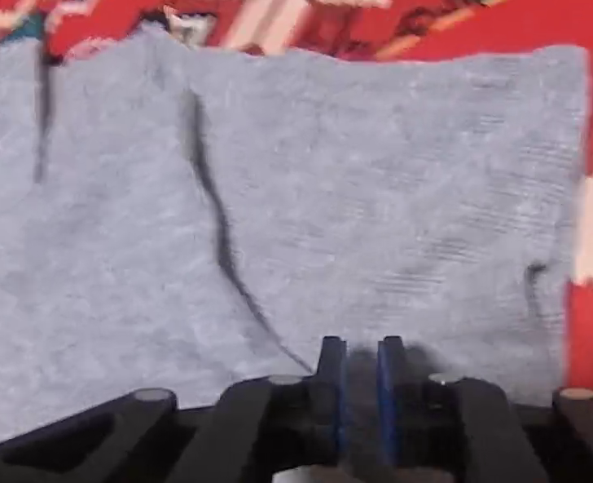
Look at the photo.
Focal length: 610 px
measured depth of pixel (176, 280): 21.2 centimetres.
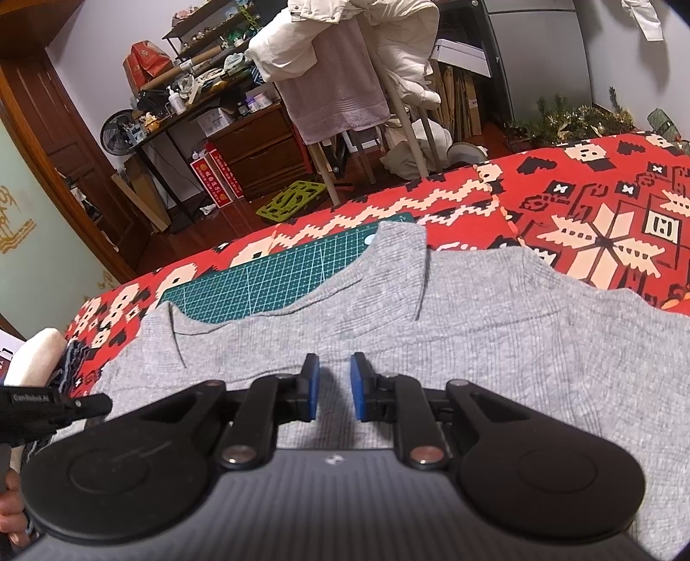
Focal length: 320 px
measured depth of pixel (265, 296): 26.7 centimetres.
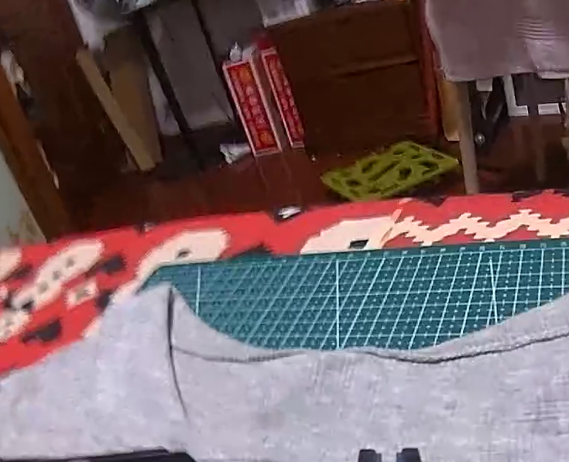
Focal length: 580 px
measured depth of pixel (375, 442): 17.3 centimetres.
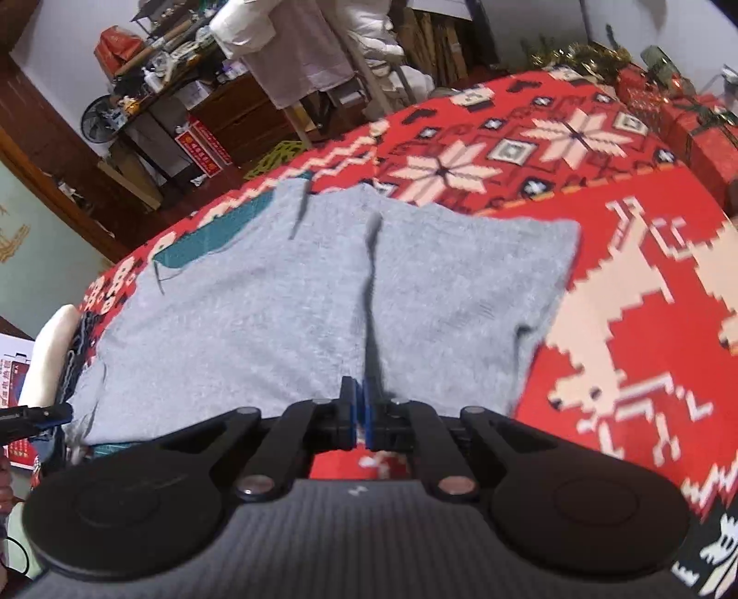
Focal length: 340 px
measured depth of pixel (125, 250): 166.4 centimetres.
